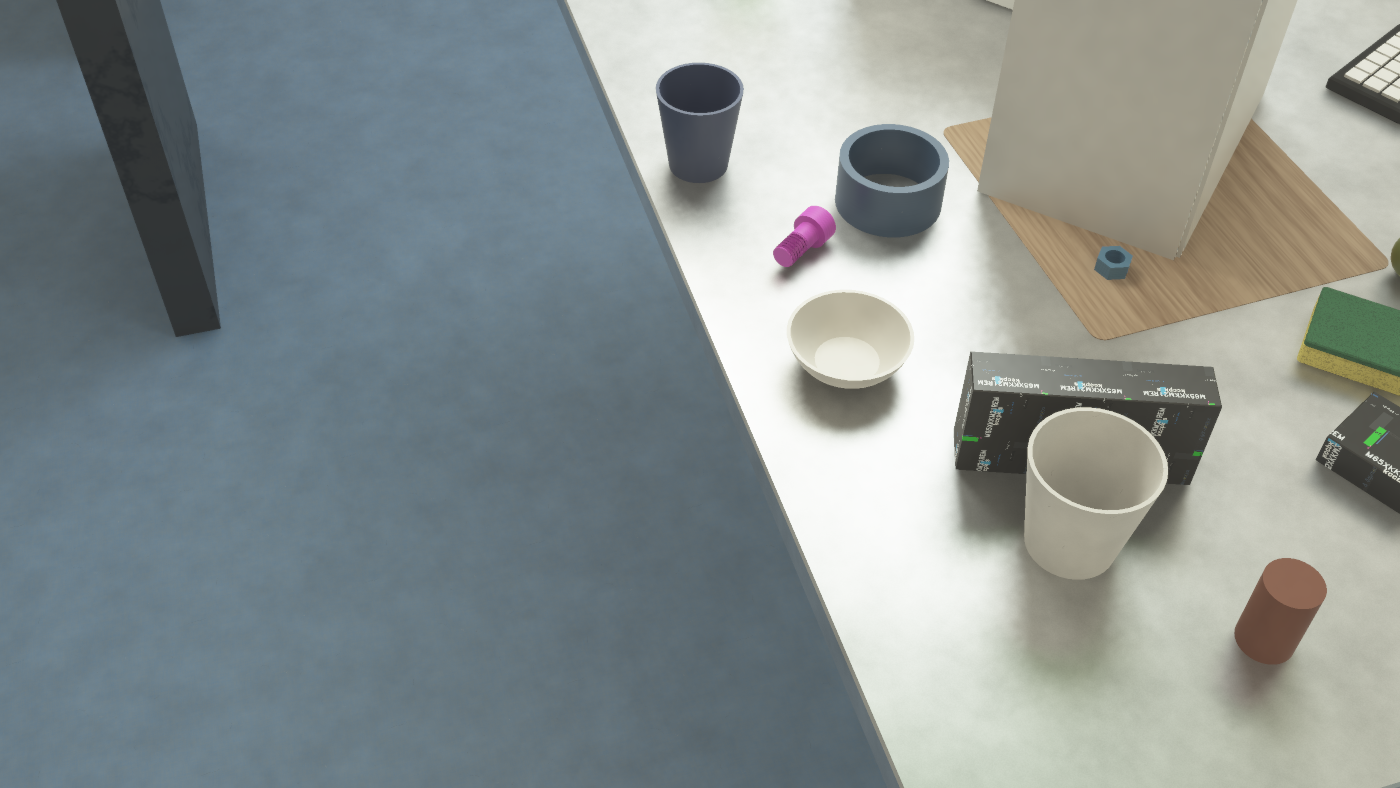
1. how far between the nut @ column 1113, row 262 and the bolt @ column 805, row 235
Give it in metres.
0.26 m
2. Please compute the straight-line distance between the cylinder @ column 1280, row 610 and point column 1357, row 188. Give it in metres.
0.53 m
3. what is distance of the bolt @ column 805, row 235 to the camera
Give it in metres.
1.20 m
4. Is it point column 706, row 169 or the cup @ column 1090, row 476 that's closer to the camera?
the cup @ column 1090, row 476
